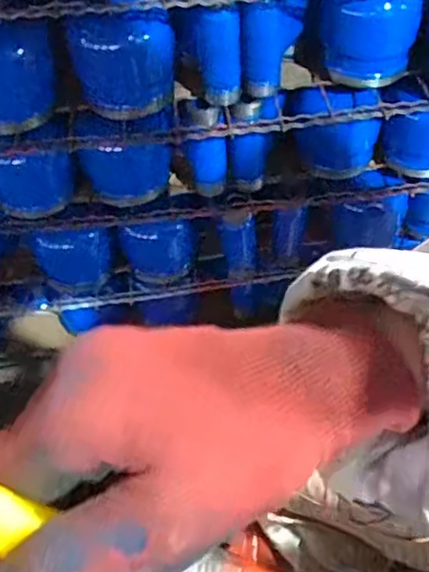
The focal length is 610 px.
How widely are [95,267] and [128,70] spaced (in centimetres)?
23.5

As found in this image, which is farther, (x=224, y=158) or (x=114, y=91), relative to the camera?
(x=224, y=158)

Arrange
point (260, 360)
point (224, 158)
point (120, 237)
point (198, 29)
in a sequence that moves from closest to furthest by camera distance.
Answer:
point (260, 360) → point (198, 29) → point (224, 158) → point (120, 237)

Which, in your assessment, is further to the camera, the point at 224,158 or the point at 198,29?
the point at 224,158

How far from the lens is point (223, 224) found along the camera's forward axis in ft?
1.974

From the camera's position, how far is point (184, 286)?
0.658m

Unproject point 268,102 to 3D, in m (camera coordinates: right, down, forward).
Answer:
(0.048, -0.164, 0.525)

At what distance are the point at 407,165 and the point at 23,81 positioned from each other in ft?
1.214

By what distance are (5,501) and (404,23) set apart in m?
0.465

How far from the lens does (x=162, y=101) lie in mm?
507

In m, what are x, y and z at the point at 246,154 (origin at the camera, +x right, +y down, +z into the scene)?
(0.030, -0.124, 0.559)

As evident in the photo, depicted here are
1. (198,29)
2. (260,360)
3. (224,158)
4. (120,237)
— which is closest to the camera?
(260,360)

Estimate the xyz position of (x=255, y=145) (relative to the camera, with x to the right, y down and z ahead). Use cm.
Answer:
(3.8, -13.1, 55.0)

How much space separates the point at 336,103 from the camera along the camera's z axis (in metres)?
0.550

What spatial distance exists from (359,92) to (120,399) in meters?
0.435

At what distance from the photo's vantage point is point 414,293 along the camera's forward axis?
0.197 m

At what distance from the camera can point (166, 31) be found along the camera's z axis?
1.532 ft

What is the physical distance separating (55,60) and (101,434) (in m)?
0.374

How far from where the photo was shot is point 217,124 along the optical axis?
1.721ft

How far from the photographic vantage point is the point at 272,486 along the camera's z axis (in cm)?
18.4

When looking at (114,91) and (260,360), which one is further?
(114,91)

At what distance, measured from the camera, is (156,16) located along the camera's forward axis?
1.502 ft
